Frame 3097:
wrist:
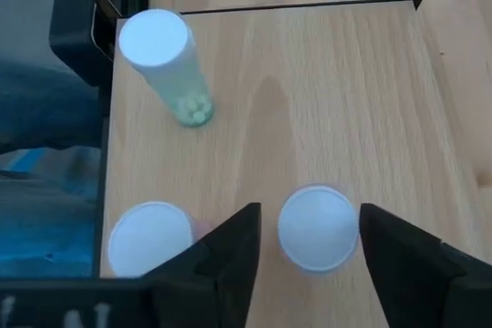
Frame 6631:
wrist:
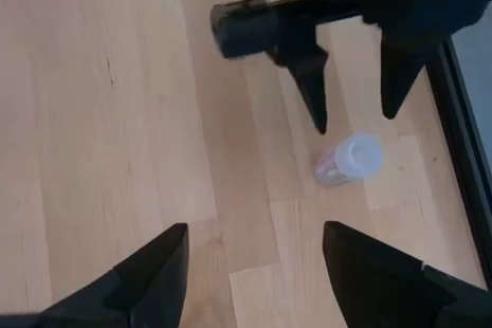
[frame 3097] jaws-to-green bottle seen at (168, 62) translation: Left: 55 millimetres; up: 52 millimetres; forward: 20 millimetres.
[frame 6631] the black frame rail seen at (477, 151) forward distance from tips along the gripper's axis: 221 millimetres.
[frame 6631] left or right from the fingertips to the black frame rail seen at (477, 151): Right.
